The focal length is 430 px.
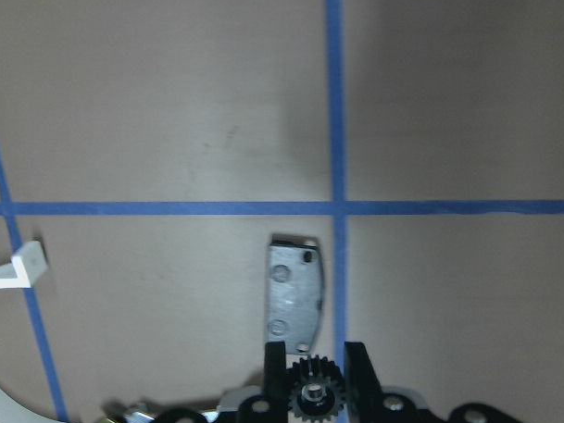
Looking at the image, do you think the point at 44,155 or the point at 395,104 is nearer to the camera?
the point at 395,104

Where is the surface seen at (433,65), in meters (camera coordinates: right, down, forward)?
(0.093, -0.089, 0.263)

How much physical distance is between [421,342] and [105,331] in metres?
0.249

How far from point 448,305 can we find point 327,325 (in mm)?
90

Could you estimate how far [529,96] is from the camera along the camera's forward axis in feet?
0.867

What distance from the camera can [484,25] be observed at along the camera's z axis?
0.253 m

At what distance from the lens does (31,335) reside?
351 millimetres

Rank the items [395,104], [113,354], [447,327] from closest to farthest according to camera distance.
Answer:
1. [395,104]
2. [447,327]
3. [113,354]

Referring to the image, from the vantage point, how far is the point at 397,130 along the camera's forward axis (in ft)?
0.907

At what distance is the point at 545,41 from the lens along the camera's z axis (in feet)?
0.832

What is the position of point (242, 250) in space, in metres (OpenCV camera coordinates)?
(-0.029, 0.028, 0.312)

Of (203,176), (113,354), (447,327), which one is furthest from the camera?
(113,354)

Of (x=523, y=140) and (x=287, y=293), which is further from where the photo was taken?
(x=287, y=293)

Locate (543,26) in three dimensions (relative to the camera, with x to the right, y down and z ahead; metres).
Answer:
(0.153, -0.109, 0.251)

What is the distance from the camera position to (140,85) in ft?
0.917

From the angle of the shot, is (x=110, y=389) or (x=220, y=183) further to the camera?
(x=110, y=389)

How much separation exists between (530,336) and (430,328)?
0.073 m

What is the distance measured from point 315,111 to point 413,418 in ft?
0.678

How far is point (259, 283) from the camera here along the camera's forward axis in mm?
319

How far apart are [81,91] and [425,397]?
0.341m

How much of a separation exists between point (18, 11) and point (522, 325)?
1.327ft

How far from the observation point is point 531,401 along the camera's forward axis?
0.334 metres

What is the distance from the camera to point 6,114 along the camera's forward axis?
0.292 metres
